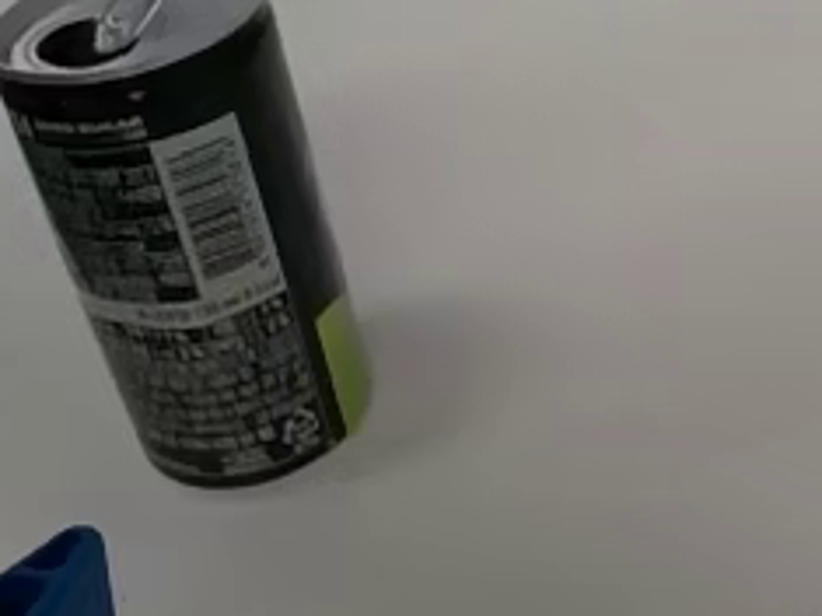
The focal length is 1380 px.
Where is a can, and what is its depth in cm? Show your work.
Position in the image: (169, 141)
Edge pixels: (68, 262), (312, 175)
Size in pixels = √((312 − 68)² + (262 − 175)²) = 259 px
Actual size ≈ 4.9 cm
Depth = focal length × actual size / size in pixels = 1380 × 4.9 / 259 = 26.1 cm
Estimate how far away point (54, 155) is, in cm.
24.9
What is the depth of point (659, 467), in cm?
28.5
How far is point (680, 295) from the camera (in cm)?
33.4
